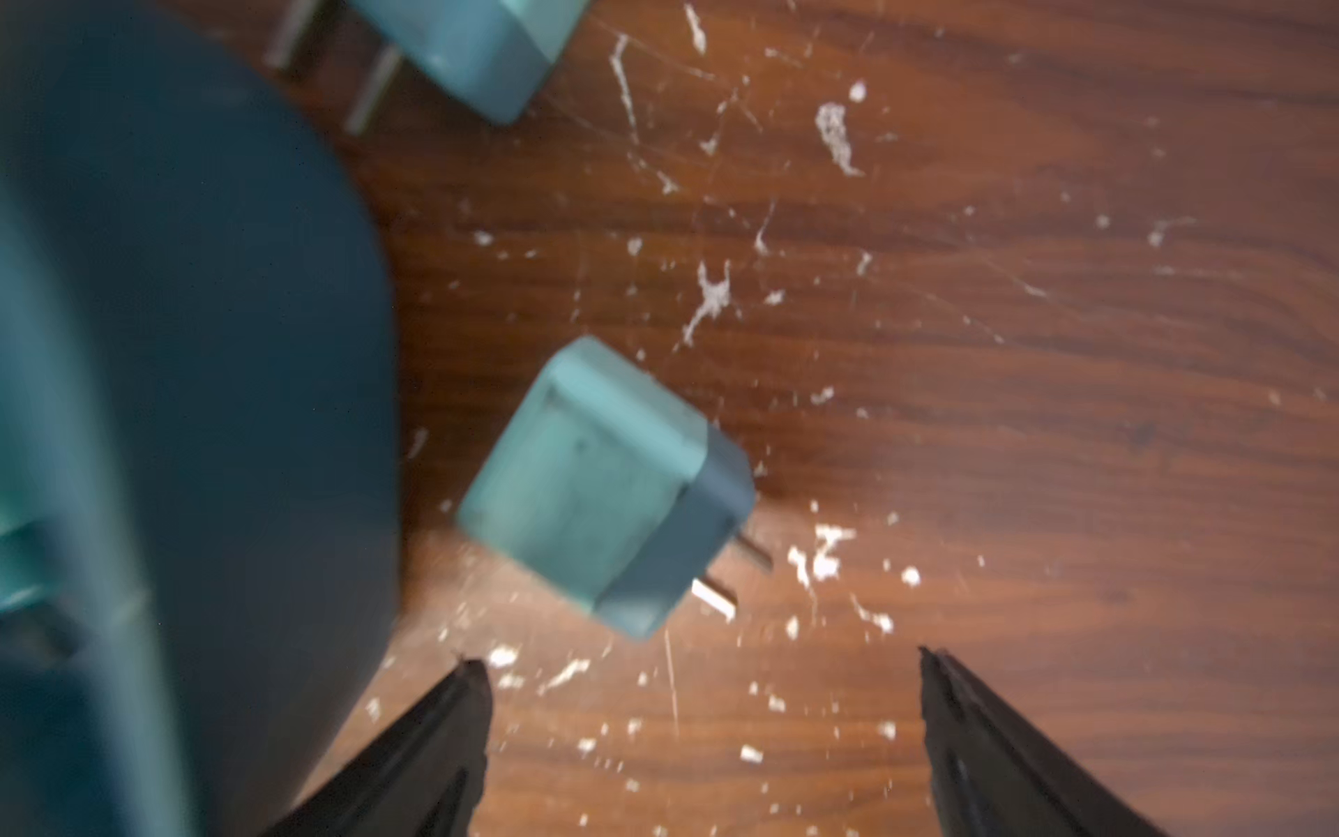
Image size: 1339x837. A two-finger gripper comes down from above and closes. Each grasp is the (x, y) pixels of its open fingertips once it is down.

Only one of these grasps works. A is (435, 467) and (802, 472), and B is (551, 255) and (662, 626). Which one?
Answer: B

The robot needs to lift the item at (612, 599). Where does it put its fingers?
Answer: [[534, 268], [681, 617]]

